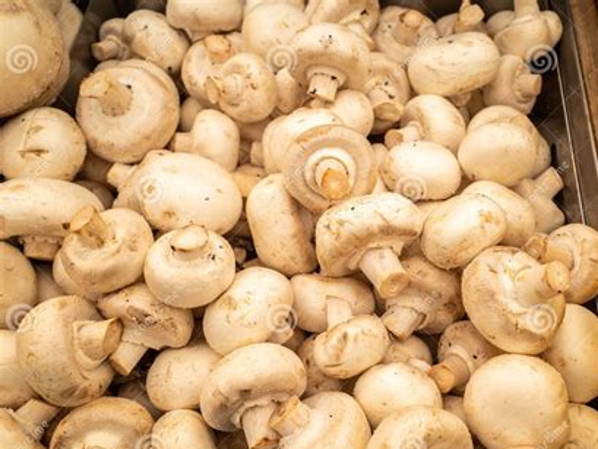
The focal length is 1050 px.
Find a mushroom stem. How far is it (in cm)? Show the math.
Location: (107, 94)
Edge pixels: (85, 79), (129, 107)
Apparent size = √((129 - 85)² + (107 - 79)²) = 52 px
Actual size ≈ 2.2 cm
Depth = focal length · actual size / apparent size = 1050 · 2.2 / 52 = 44.4 cm
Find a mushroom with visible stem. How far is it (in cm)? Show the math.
Location: (179, 192)
Edge pixels: (108, 177), (241, 205)
Apparent size = √((241 - 108)² + (205 - 177)²) = 136 px
Actual size ≈ 5.5 cm
Depth = focal length · actual size / apparent size = 1050 · 5.5 / 136 = 42.5 cm
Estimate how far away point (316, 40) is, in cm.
44.9
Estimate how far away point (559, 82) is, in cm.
50.1
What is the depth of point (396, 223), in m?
0.405
